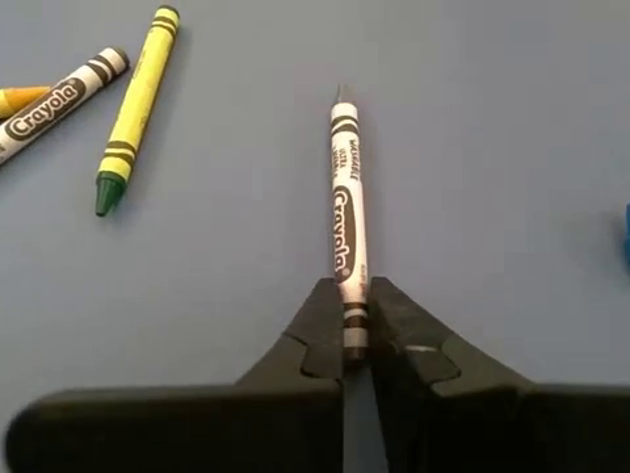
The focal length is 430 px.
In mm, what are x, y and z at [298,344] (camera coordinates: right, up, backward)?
(-3, -18, -72)

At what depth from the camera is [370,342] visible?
94mm

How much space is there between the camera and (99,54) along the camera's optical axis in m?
0.148

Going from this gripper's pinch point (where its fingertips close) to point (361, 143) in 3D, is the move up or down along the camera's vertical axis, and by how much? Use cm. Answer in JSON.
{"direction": "up", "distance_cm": 4.8}

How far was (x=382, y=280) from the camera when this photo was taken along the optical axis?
104 millimetres

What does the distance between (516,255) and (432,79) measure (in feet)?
0.239

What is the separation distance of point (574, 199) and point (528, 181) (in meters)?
0.014

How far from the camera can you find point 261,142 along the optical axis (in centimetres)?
13.9

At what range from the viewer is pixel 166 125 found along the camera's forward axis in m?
0.142

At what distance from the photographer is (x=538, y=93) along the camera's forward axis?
15.2 centimetres

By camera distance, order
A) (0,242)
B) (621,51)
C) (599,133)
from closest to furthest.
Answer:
(0,242)
(599,133)
(621,51)

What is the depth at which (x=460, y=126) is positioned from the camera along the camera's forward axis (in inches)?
5.66

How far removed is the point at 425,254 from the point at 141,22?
0.470ft

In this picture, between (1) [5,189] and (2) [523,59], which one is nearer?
(1) [5,189]

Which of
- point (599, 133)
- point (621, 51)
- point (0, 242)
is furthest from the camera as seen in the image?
point (621, 51)

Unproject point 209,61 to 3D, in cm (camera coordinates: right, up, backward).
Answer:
(-3.9, 6.5, -15.8)

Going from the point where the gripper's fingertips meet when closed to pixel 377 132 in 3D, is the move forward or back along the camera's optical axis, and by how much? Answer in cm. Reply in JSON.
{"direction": "forward", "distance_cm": 3.3}

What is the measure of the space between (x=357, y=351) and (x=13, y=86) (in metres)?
0.151

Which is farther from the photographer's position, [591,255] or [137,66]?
[137,66]

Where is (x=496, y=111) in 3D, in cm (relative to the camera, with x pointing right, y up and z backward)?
(6.3, 4.4, -14.8)

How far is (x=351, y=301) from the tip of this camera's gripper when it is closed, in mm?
7

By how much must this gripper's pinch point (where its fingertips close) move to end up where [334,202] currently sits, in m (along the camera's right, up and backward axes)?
(-0.004, 0.028, -0.018)

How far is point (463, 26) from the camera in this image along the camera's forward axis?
17.0 centimetres

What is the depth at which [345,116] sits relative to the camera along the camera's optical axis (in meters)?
0.135

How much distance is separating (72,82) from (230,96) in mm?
52

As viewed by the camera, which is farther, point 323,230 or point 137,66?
point 137,66
